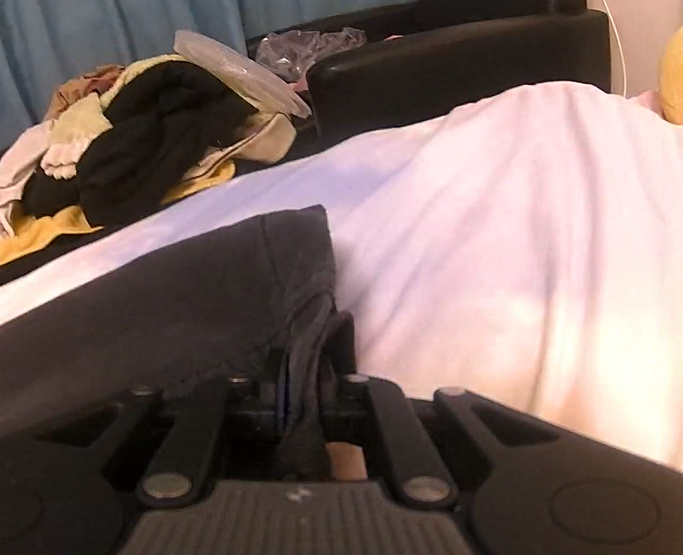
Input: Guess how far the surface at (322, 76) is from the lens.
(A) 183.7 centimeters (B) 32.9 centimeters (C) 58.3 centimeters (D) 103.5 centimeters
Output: C
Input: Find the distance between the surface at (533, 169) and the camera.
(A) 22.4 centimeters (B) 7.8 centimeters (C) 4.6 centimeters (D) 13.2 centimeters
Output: A
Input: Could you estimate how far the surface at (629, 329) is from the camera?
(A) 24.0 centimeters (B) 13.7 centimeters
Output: B
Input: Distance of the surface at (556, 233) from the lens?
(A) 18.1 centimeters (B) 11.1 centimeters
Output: A
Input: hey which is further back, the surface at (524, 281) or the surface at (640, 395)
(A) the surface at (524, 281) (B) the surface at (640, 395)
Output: A
